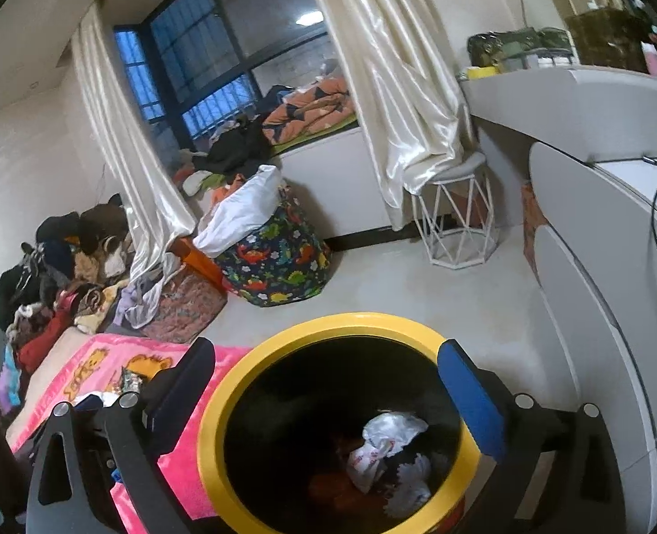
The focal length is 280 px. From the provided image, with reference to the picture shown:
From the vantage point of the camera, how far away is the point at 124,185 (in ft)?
4.63

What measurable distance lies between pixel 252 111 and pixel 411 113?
1496mm

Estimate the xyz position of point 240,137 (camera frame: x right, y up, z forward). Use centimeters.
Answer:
(-49.2, 72.7, 138.7)

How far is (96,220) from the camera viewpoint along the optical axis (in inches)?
54.89

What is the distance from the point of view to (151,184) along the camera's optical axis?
151.0 centimetres

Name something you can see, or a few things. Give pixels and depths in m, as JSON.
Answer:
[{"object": "bin", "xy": [219, 403], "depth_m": 0.259}]

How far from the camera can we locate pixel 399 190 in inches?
44.23

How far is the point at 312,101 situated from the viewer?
1.19 meters

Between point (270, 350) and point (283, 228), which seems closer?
point (270, 350)

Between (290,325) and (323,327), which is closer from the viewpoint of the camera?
(323,327)

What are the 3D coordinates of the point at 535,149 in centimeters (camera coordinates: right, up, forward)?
(42.9, 24.2, 41.9)

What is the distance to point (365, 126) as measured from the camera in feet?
3.36

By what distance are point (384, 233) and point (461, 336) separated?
781 mm

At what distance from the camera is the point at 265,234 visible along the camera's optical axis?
3.728 ft

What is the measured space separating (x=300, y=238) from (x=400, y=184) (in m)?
0.51

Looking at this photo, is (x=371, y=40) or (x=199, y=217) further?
(x=199, y=217)

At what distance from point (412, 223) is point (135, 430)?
1.43m

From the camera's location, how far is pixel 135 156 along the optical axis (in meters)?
1.40
